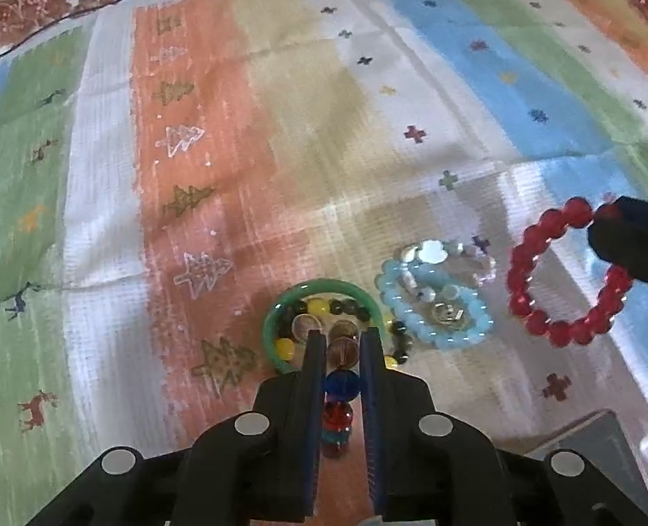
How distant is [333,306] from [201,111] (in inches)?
8.55

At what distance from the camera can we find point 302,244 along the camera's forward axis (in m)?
0.29

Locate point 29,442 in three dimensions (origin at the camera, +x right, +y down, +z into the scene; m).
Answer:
(-0.191, 0.119, 0.212)

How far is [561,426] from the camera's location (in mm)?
226

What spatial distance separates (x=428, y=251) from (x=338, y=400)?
0.589ft

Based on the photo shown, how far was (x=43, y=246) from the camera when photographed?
283mm

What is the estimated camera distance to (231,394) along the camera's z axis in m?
0.24

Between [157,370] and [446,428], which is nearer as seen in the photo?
[446,428]

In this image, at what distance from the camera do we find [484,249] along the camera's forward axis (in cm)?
28.8

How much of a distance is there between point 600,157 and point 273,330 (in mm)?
331

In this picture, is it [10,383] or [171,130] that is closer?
[10,383]

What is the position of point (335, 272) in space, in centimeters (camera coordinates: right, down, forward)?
(0.7, 0.6, 28.2)

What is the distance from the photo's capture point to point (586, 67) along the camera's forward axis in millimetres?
419

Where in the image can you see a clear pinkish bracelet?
(463, 257)

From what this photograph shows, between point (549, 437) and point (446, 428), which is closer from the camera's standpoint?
point (446, 428)

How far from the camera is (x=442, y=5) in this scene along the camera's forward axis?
0.47 metres

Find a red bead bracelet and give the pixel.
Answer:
(568, 272)

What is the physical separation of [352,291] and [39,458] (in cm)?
23.5

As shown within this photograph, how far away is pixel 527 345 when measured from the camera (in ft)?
0.83
